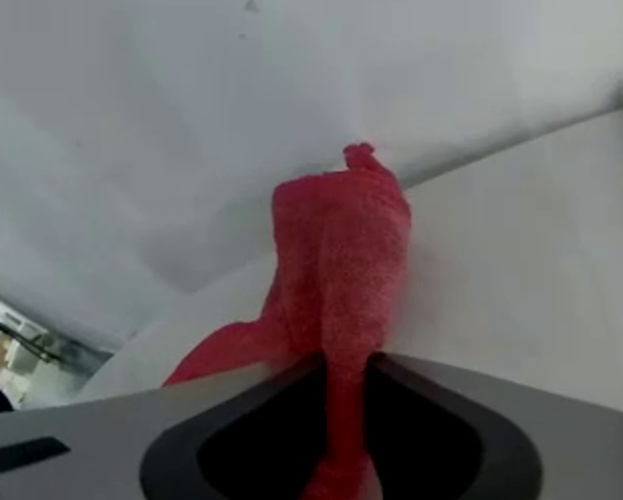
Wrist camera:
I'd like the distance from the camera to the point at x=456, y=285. 13.4 centimeters.
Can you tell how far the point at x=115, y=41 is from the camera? 13.6 centimeters.
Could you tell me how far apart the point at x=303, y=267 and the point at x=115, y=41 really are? 16.4 centimeters.
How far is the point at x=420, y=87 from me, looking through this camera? 12.1 centimeters.
